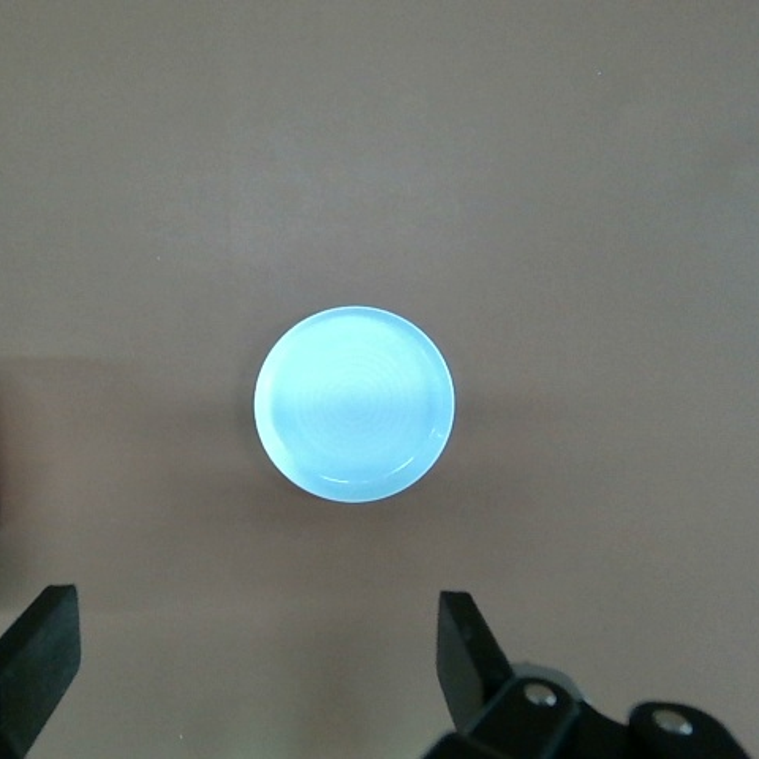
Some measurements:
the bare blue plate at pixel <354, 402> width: 18.5 cm
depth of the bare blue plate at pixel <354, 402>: 57.9 cm
